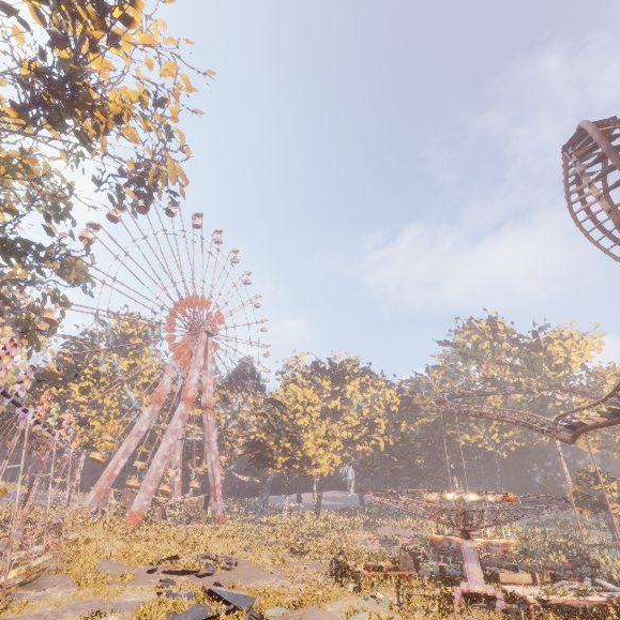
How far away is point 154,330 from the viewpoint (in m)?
77.5

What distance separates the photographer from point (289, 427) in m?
52.8

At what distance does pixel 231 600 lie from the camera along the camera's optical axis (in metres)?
11.8

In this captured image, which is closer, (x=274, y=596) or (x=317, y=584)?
(x=274, y=596)

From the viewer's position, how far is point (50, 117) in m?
17.5

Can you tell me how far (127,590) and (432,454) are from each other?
256ft

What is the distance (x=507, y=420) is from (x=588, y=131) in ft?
93.1

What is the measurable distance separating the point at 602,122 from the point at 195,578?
3056 cm

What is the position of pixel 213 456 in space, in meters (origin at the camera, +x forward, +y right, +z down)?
(47.87, -13.77, 21.03)

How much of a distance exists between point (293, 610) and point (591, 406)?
68.1 ft

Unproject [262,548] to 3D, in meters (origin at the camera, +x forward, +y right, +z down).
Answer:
(25.59, -3.64, 18.41)

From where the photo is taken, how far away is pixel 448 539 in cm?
3211

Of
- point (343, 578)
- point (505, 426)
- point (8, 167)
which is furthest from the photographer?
point (505, 426)

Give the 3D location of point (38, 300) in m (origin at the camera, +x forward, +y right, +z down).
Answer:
(28.36, -22.71, -0.72)

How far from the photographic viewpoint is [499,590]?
14067 millimetres

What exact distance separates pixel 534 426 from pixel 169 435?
131 feet

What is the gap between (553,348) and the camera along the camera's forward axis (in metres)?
61.9

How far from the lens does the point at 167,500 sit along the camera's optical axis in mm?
43102

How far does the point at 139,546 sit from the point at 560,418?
31787 millimetres

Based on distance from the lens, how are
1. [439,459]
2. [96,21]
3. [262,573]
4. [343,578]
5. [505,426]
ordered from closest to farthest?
[96,21] < [343,578] < [262,573] < [505,426] < [439,459]

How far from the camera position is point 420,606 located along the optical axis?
1245cm

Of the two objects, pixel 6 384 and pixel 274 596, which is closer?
pixel 274 596

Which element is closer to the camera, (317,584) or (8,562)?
(8,562)
